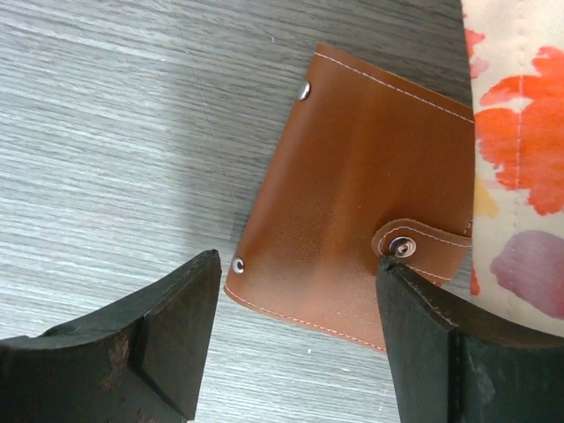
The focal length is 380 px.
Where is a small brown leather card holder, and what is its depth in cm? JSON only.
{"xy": [349, 203], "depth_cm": 13.8}
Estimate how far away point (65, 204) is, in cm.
15.1
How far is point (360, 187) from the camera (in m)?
0.136
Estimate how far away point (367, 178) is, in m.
0.135
